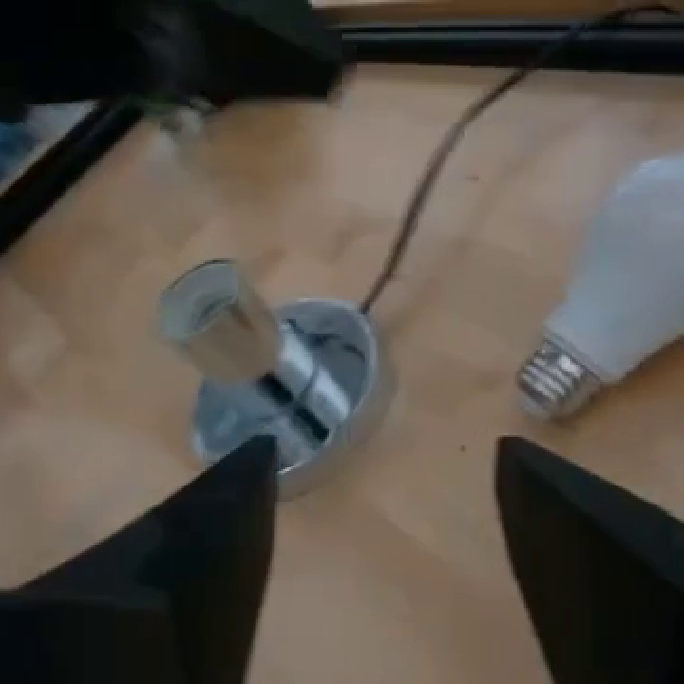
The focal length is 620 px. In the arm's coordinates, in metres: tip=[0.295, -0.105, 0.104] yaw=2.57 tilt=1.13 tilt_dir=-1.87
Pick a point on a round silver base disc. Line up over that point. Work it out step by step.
Round silver base disc: pixel (337, 331)
Spot straight below the gripper: (562, 632)
Error right in the picture ≈ -0.070 m
Error up in the picture ≈ 0.140 m
Picture right, in the arm's axes = (cos(yaw), sin(yaw)) = (cos(2.57), sin(2.57)) = (-0.841, 0.541)
Picture up, in the arm's axes = (-sin(yaw), cos(yaw)) = (-0.541, -0.841)
Move = error right × picture right + error up × picture up = -0.070 × (-0.841, 0.541) + 0.140 × (-0.541, -0.841) = (-0.017, -0.156) m
Goal = tip + move = (0.295, -0.105) + (-0.017, -0.156) = (0.278, -0.261) m
Distance to move = √((-0.017)² + (-0.156)²) = 0.157 m
Lined up before moving (within 0.02 m)? 0.157 ≥ 0.02, so no
